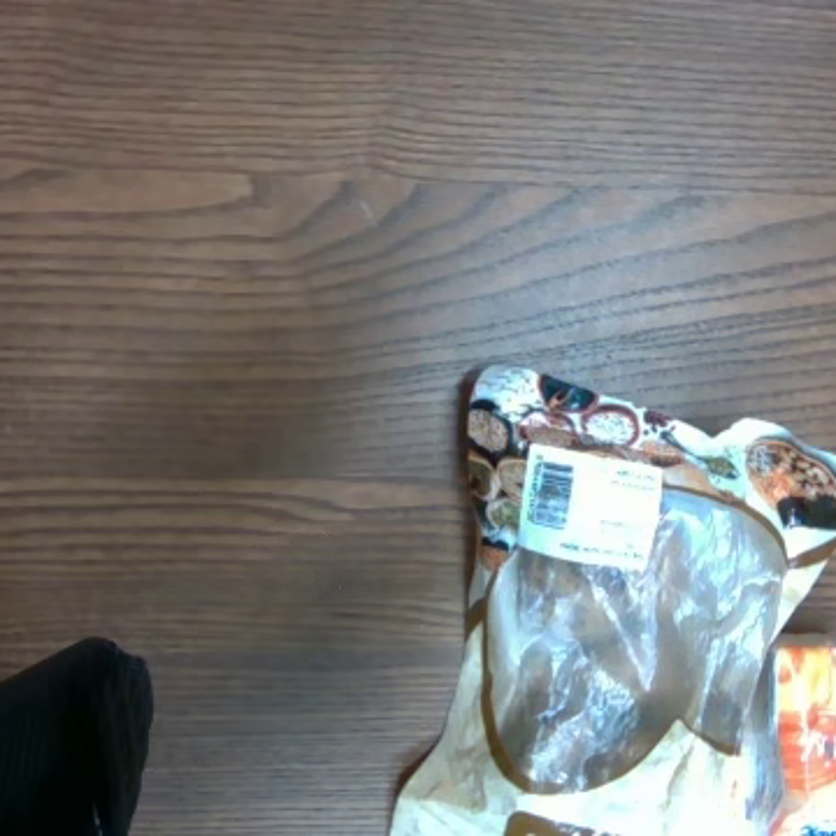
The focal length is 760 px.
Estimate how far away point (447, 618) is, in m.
0.315
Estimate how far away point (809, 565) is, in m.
0.287
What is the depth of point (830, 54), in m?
0.321
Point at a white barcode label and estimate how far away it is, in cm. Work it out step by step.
Position in the image: (591, 502)
Edges: (523, 496), (657, 520)
Apparent size = √((657 − 523)² + (520 − 496)²) = 136 px
Physical size ≈ 4.9 cm
Depth = focal length × physical size ÷ apparent size = 760 × 4.9 ÷ 136 = 27.4 cm
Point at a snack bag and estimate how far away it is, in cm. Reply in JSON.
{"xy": [662, 525], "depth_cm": 27.1}
